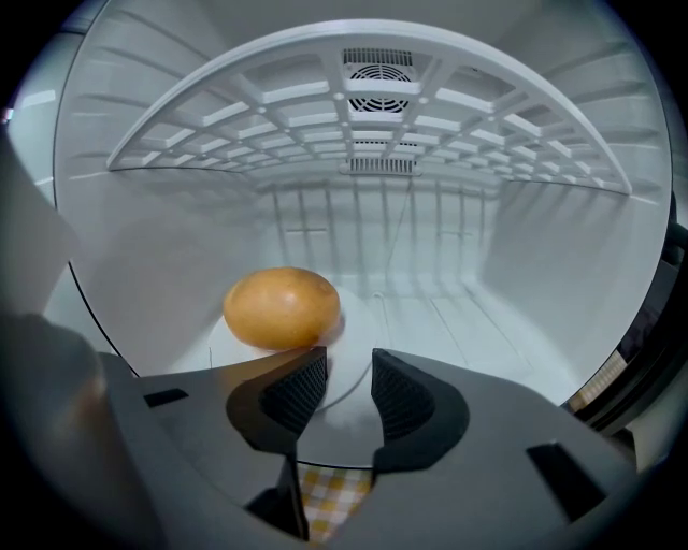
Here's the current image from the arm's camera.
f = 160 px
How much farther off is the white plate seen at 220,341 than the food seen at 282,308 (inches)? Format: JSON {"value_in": 1.5}
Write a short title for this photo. Gripper reaching into a fridge
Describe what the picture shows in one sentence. A two-fingered gripper with black ribbed pads reaches into a white, fridge-like compartment where a smooth, oval, yellowish-brown food item that looks like a potato sits on a white plate below a grid shelf.
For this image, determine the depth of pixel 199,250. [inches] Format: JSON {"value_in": 4.8}
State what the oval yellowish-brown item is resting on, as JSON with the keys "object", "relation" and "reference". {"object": "oval yellowish-brown item", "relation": "on", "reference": "white plate"}
